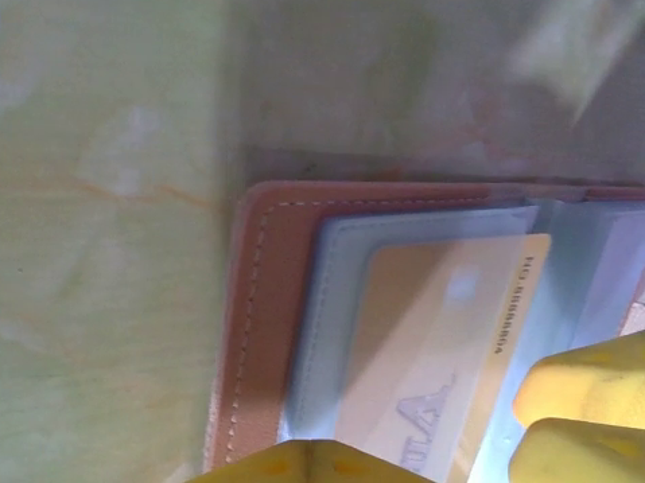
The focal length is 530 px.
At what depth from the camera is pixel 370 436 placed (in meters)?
0.110

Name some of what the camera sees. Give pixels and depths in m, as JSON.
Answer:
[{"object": "card holder", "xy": [263, 351], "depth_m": 0.088}, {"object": "yellow-orange credit card", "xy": [439, 351], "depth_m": 0.114}]

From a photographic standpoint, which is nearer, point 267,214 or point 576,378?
point 267,214

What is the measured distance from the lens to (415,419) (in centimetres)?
11.7

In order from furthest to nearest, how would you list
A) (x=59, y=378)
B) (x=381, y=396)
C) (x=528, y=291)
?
(x=528, y=291), (x=381, y=396), (x=59, y=378)

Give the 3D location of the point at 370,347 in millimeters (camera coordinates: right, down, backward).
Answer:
(9, 20, -100)

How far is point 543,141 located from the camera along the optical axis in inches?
4.97

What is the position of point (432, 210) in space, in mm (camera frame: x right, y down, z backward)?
(21, -6, -100)

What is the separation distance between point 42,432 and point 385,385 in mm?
63

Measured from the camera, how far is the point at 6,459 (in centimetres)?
7.1

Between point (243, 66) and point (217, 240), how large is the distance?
0.083 ft

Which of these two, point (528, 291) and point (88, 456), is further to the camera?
point (528, 291)

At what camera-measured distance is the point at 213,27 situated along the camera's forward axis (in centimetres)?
6.9

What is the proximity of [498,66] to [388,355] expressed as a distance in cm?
6.1

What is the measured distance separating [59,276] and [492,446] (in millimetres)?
127

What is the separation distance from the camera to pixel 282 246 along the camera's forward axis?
0.083 metres

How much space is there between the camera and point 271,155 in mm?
82

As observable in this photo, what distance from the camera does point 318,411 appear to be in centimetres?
9.7
